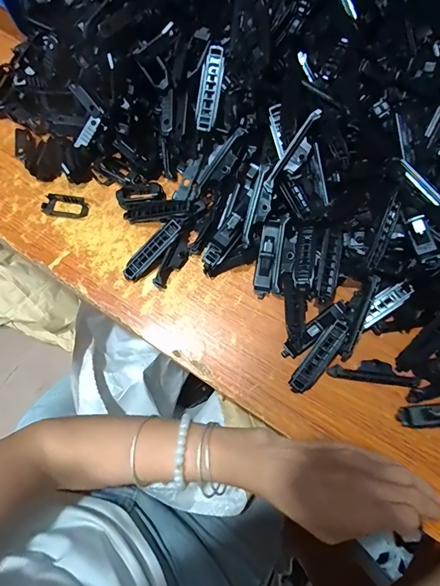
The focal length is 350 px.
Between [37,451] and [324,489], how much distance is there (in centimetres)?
22.7

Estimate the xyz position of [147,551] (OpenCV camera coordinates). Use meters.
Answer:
(-0.069, 0.247, 0.337)

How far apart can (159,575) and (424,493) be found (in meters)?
0.246

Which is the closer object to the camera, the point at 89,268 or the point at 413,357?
the point at 413,357

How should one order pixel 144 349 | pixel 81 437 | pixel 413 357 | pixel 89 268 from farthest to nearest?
pixel 144 349 > pixel 89 268 > pixel 413 357 > pixel 81 437

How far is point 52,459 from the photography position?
28.1 centimetres

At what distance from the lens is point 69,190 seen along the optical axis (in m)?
0.398

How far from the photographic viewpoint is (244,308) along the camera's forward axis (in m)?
0.358

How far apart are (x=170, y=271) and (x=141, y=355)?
0.195 m

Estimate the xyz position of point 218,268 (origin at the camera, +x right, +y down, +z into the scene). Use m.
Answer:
(-0.002, -0.025, 0.357)

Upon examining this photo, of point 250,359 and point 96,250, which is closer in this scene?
point 250,359

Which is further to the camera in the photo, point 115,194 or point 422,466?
point 115,194

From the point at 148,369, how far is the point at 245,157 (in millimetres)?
314

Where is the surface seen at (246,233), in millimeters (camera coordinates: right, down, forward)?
(26, -59, 346)

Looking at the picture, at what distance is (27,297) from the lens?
78.4cm

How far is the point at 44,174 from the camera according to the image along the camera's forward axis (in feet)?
1.282

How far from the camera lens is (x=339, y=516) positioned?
0.262m

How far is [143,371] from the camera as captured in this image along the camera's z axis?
487 mm

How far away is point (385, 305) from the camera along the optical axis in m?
0.335

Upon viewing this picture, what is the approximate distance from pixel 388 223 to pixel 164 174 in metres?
0.244

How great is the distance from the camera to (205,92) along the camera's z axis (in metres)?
0.334

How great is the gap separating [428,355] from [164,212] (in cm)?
29.2

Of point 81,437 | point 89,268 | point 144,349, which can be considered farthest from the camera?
point 144,349
